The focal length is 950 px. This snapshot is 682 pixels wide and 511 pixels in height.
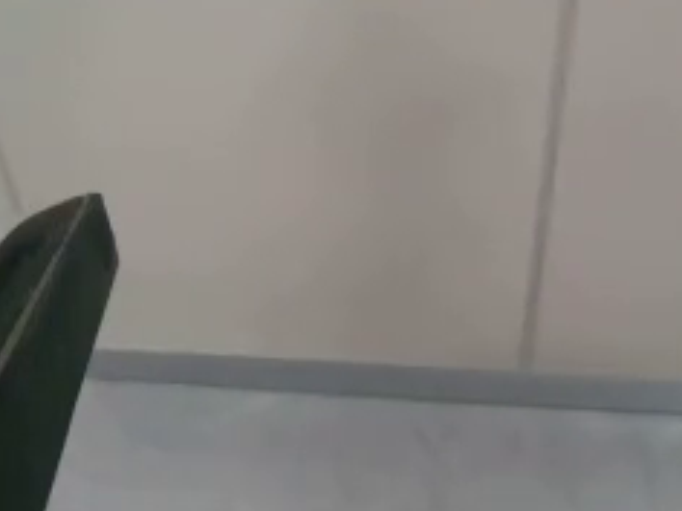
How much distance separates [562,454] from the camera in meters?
0.86

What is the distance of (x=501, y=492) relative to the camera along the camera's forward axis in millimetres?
836

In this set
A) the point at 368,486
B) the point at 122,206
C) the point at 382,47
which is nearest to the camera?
the point at 382,47

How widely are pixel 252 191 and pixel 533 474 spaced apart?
1.226ft

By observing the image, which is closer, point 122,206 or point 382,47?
point 382,47

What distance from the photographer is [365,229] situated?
2.361ft

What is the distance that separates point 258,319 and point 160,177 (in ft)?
0.52

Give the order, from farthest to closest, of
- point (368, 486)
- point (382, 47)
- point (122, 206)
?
1. point (368, 486)
2. point (122, 206)
3. point (382, 47)

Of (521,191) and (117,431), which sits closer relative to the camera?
(521,191)

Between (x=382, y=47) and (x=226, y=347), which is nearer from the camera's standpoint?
(x=382, y=47)

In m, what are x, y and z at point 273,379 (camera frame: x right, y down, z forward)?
(-0.065, 0.122, 0.922)

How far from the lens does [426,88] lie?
0.63m

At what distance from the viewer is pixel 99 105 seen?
668 mm

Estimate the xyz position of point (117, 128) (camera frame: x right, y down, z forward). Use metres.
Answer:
(-0.158, -0.090, 0.679)

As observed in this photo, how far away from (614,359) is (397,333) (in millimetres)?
185

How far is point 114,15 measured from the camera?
0.62m

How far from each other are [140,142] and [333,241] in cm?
16.1

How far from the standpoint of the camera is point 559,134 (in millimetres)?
642

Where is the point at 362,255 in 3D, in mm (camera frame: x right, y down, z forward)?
(17, 1, 738)

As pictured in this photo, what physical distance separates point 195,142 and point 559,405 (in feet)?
1.45

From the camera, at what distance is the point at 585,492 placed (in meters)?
0.83

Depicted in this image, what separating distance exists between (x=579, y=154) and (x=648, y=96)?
0.206 ft

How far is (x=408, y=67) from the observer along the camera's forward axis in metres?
0.62
